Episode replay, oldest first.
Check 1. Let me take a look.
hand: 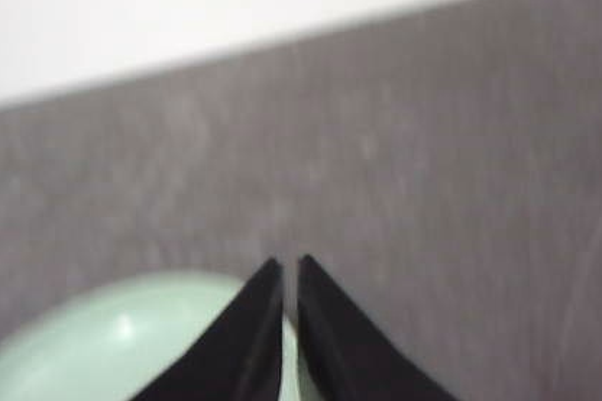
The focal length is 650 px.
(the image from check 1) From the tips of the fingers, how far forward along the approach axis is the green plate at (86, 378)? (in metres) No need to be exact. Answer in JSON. {"value_m": 0.17}
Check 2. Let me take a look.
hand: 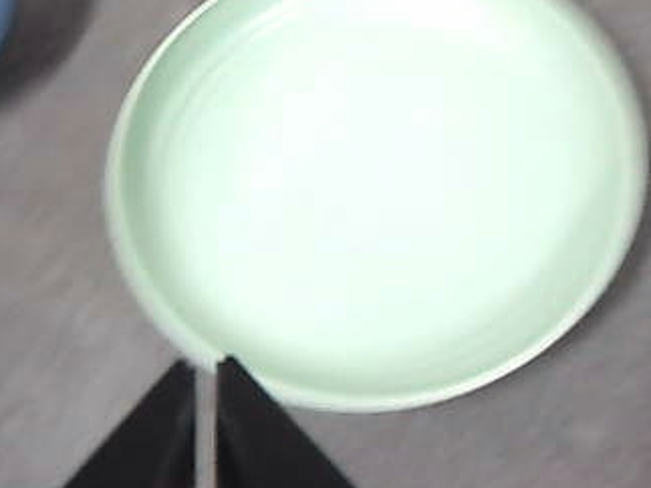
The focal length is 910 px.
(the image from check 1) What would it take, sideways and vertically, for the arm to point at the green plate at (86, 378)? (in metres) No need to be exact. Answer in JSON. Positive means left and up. {"left_m": 0.11, "up_m": -0.18}
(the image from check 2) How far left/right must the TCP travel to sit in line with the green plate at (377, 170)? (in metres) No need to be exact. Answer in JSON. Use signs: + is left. {"left_m": -0.07}
